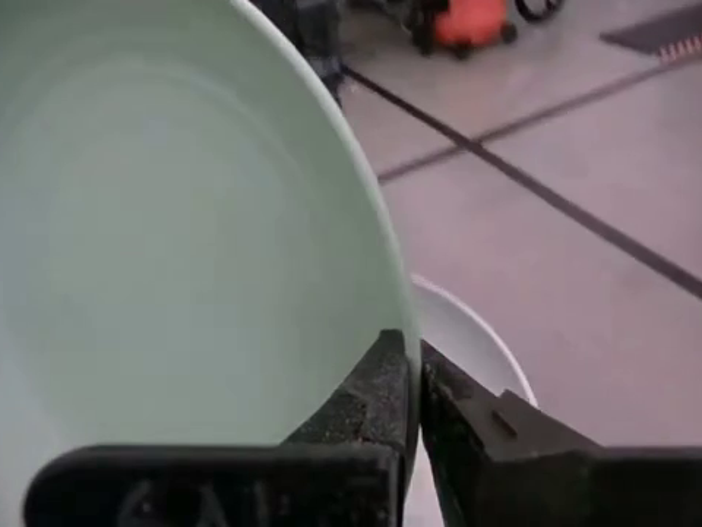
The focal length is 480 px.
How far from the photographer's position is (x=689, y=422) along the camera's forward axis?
3.393ft

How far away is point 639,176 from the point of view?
5.472ft

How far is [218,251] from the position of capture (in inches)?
5.68

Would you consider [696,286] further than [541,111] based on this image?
No

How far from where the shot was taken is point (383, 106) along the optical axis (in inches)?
86.28

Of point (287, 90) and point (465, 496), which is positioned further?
point (287, 90)

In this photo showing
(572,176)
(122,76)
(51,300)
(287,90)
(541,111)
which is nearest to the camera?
(287,90)

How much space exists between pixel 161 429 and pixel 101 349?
0.036 meters

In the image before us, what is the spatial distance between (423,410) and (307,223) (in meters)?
0.060

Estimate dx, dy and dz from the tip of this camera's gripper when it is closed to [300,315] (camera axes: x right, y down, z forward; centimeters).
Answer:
(-2.6, -0.4, 2.7)

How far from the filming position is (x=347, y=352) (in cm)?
12.7

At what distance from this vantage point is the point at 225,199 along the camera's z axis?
0.455 ft

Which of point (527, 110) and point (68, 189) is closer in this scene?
point (68, 189)

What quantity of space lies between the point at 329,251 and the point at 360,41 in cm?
306.2

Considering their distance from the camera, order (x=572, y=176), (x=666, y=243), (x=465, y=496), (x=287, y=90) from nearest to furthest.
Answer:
1. (x=465, y=496)
2. (x=287, y=90)
3. (x=666, y=243)
4. (x=572, y=176)

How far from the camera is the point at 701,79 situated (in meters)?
2.126

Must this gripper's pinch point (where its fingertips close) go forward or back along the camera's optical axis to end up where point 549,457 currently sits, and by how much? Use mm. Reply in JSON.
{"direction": "back", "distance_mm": 66}

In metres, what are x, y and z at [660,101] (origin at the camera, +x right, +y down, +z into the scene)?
(1.340, -0.700, 2.025)

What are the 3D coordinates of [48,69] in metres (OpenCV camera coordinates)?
(-0.094, -0.060, 0.148)

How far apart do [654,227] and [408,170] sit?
85.1 centimetres

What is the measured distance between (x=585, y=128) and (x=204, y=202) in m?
2.131

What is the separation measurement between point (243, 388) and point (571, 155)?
6.310 ft

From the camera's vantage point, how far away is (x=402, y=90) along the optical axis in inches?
91.08

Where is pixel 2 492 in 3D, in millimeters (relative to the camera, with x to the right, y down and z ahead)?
(-123, 81, 167)

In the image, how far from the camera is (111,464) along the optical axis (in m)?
0.036

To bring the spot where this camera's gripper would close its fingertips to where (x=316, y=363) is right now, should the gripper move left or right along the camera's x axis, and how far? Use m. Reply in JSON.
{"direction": "left", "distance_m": 0.021}

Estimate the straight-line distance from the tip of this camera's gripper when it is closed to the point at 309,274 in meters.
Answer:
0.036
